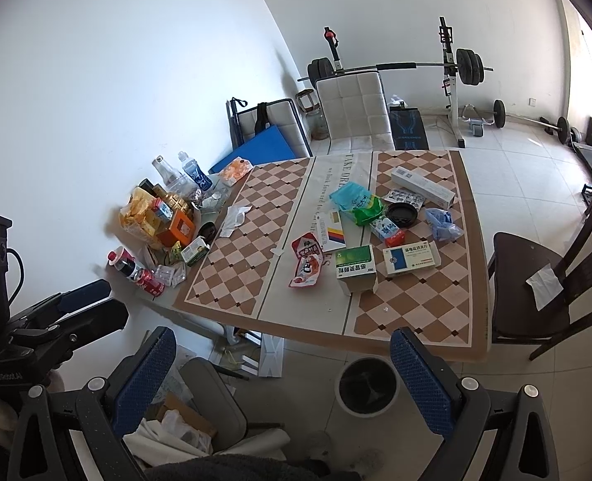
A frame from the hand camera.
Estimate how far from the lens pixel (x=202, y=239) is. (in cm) It's 83.8cm away.
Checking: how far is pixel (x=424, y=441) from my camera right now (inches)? I'd estimate 29.2in.
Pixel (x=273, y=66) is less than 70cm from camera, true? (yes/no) No
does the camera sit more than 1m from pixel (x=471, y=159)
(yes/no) Yes
